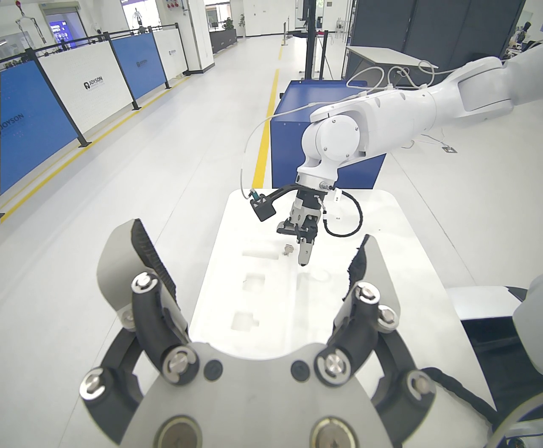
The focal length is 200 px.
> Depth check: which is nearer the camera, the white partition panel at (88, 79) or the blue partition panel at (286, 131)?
blue partition panel
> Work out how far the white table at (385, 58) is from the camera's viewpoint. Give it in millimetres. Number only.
1984
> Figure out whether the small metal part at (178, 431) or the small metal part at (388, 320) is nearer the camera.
small metal part at (178, 431)
